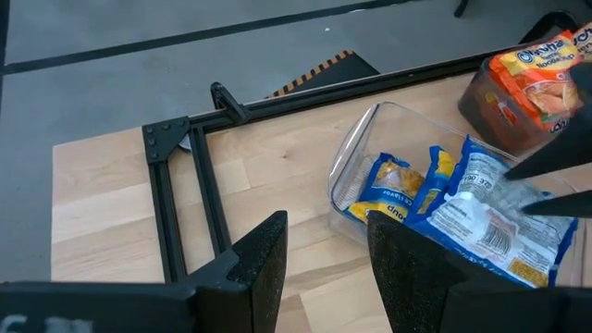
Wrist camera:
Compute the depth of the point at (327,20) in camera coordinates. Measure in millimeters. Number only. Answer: 1794
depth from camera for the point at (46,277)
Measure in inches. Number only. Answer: 41.3
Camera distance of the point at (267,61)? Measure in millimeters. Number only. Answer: 1599
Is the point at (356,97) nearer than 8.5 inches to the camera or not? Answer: no
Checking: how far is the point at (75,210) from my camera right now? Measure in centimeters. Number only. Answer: 35.7
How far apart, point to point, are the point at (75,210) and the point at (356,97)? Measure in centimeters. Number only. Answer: 41.0
